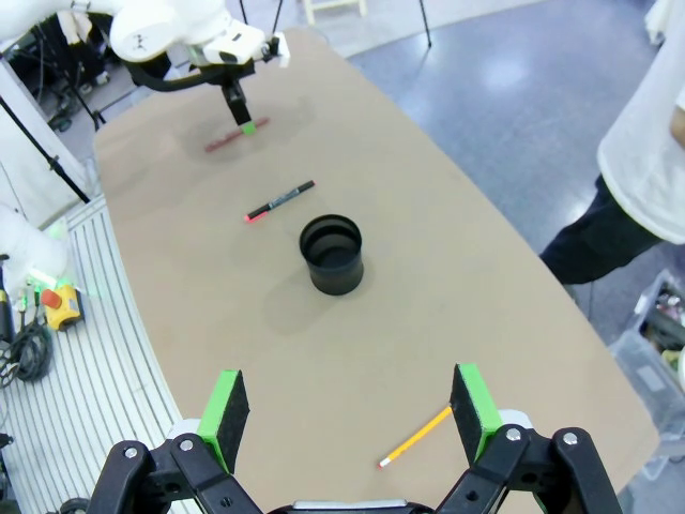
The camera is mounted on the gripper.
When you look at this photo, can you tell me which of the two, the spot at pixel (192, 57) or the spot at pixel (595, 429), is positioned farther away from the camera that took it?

The spot at pixel (192, 57)

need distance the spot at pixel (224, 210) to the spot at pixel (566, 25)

3237 mm

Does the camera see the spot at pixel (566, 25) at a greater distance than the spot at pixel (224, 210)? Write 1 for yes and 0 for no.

1

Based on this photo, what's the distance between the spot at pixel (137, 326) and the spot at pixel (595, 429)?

853 mm

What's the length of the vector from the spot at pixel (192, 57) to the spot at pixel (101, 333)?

588 mm

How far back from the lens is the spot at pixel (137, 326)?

721 mm

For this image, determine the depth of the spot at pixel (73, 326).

732 mm

